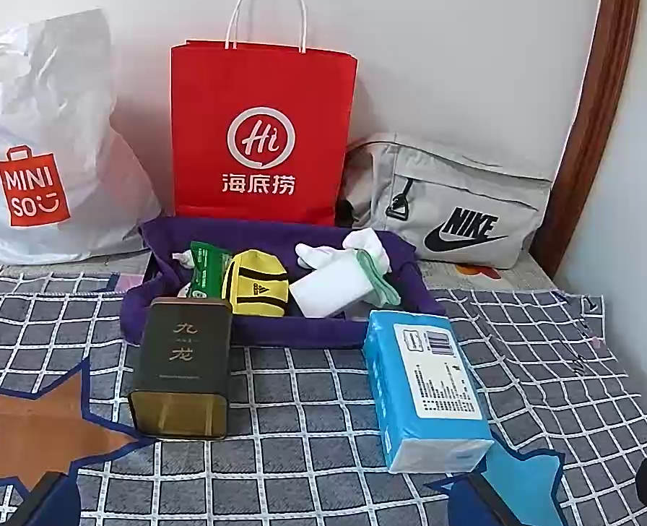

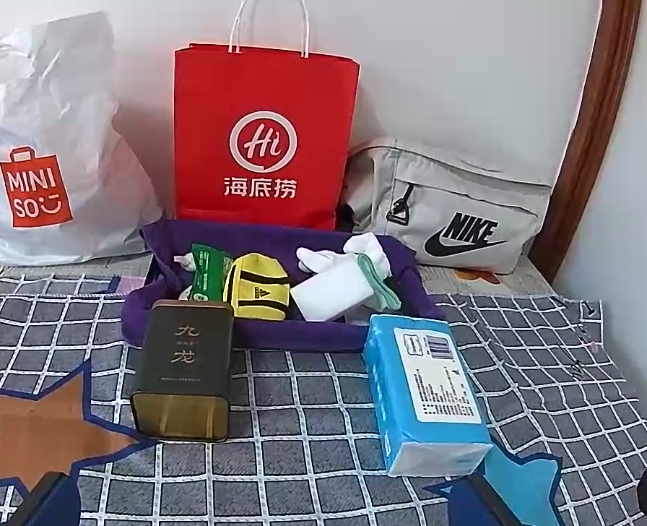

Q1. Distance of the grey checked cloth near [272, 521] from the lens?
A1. 30cm

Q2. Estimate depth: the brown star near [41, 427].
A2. 32cm

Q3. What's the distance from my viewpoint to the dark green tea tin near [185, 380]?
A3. 33cm

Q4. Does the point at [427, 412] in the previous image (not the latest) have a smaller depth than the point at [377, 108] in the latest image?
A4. yes

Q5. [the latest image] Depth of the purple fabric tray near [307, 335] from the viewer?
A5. 46cm

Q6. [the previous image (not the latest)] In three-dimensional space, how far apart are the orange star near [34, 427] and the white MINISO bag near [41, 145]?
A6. 30cm

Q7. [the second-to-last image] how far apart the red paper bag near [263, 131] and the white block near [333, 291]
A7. 23cm

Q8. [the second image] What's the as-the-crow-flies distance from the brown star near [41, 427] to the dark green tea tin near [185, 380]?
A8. 15cm

